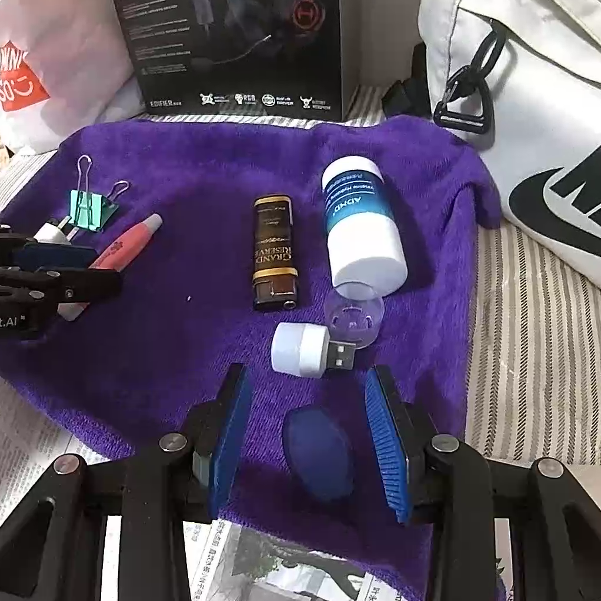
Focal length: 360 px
<question>Would a 2.1 cm slot accommodate the white bottle at [364, 246] widthwise? (Y/N)</question>
<answer>N.</answer>
<question>For the white bottle at [364, 246] and the white bag at [67, 50], which is farther from the camera?</question>
<answer>The white bag.</answer>
